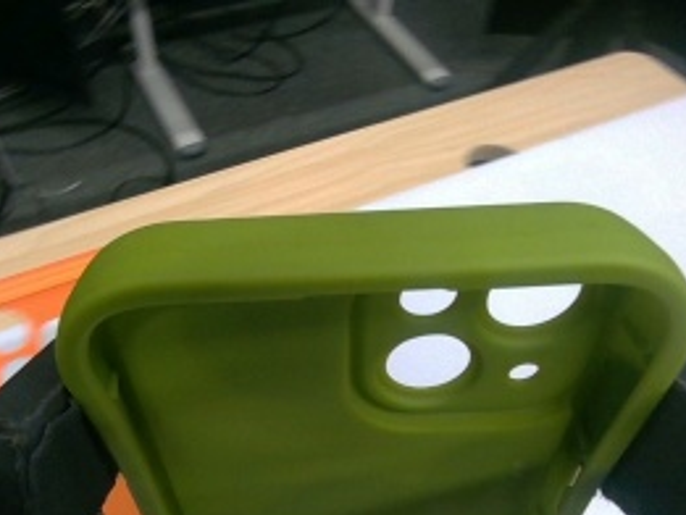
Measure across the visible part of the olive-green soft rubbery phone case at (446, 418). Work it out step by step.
Actual span ≈ 7.1 cm
Edge pixels: (101, 432), (650, 411)
Span in pixels = sqrt((650 - 101)^2 + (432 - 411)^2) = 549 px
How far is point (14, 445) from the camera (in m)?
0.06
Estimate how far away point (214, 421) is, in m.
0.08
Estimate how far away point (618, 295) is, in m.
0.07
